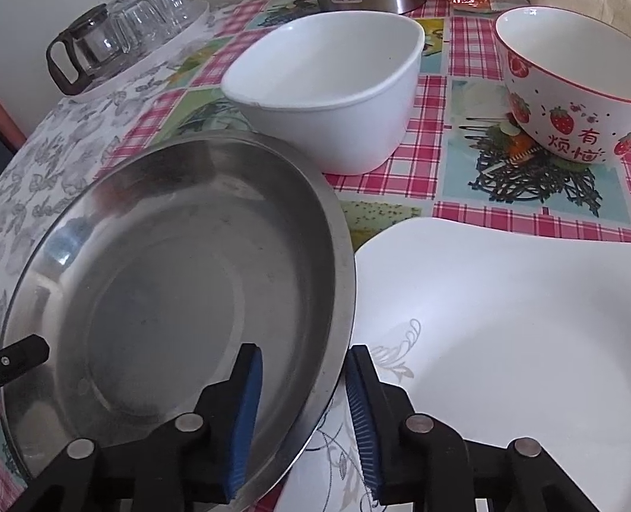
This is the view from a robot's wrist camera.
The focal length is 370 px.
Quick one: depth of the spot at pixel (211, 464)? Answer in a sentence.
The camera is 6.7 centimeters from the spot at pixel (211, 464).
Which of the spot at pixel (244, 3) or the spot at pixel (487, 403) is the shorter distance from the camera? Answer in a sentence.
The spot at pixel (487, 403) sits closer.
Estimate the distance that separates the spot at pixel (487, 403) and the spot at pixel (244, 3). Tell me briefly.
Looks like 56.1 centimeters.
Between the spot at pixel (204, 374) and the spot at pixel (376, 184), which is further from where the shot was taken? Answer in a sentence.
It's the spot at pixel (376, 184).
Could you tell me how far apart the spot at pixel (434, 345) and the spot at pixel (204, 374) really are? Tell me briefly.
Around 10.7 centimeters, point to point.
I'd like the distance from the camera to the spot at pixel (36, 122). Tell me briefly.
Roughly 98.4 centimeters.
